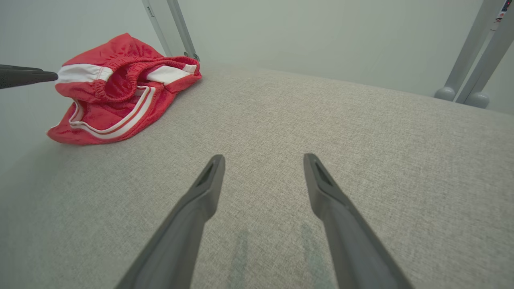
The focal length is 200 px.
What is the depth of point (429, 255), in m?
0.124
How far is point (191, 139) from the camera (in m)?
0.252
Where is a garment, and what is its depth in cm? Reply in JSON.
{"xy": [116, 92], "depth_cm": 29.4}
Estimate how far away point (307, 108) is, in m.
0.264
